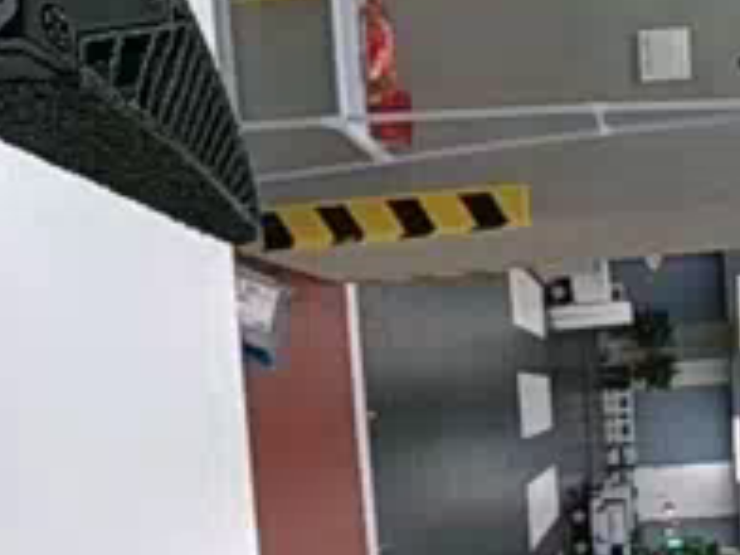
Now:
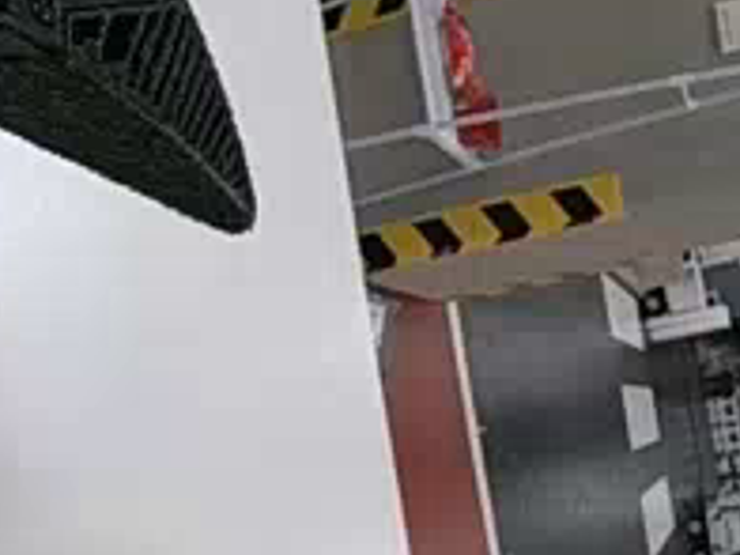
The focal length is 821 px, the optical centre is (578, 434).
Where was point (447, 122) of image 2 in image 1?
[359, 116]
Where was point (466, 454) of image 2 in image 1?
[351, 436]
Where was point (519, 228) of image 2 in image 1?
[423, 226]
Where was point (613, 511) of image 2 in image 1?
[497, 498]
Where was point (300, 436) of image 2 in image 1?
[154, 532]
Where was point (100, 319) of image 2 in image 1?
out of view
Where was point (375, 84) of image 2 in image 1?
[288, 60]
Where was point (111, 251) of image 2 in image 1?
out of view
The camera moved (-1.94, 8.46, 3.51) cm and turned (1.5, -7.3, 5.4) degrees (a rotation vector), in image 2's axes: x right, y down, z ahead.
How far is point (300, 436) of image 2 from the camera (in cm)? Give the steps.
Match in image 1: (154, 532)
Lens distortion: small
Corrected for the turn = (154, 532) rotated by (-1.5, 7.3, -5.4) degrees = (289, 581)
Shift in y = 581 - 436 = 145 px
Pixels from centre = 581 - 434 = 147 px
Depth = (focal length * move down - pixels from centre * move ahead) / shift = (821 * 8.46 - 147 * 3.51) / 145 = (6945.66 - 515.97) / 145 = 6429.69 / 145 = 44.3 cm
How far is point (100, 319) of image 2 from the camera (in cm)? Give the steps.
Match in image 1: out of view, so can't triangulate
Estimated depth: about 31.5 cm
